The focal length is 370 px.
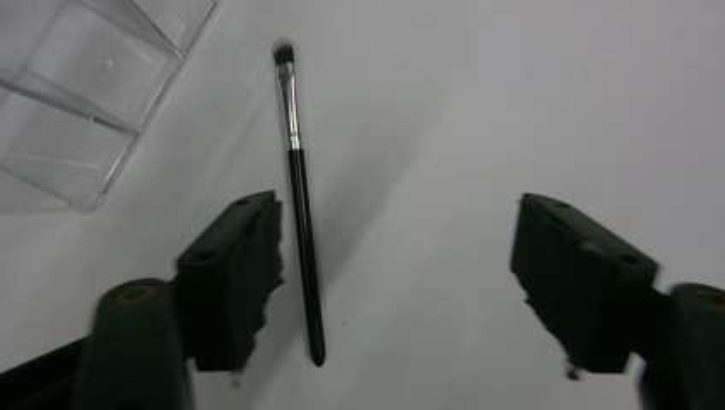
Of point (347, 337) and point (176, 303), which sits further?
point (347, 337)

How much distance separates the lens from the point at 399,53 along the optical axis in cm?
18.2

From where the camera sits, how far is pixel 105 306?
0.210 ft

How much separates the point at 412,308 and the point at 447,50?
0.425 feet

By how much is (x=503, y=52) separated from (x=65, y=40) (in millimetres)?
205

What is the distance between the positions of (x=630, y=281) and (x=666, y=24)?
207mm

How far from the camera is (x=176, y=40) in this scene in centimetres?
16.8

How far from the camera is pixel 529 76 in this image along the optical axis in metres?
0.190

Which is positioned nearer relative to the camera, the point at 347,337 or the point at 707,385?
the point at 707,385

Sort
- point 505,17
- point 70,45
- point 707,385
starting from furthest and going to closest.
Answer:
point 505,17 > point 70,45 > point 707,385

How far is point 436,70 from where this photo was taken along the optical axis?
0.604 feet

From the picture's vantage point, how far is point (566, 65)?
0.631 ft

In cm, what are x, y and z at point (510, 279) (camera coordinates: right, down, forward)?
(7.6, 3.8, 19.0)

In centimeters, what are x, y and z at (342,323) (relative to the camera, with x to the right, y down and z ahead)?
(-1.0, 5.7, 18.0)

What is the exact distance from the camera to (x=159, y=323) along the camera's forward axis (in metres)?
0.060

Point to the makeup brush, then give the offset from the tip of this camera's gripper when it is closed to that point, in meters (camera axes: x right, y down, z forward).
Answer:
(300, 180), offset (-0.039, -0.019, 0.060)

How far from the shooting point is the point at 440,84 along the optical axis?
18.4 cm

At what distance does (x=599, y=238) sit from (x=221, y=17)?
6.98 inches
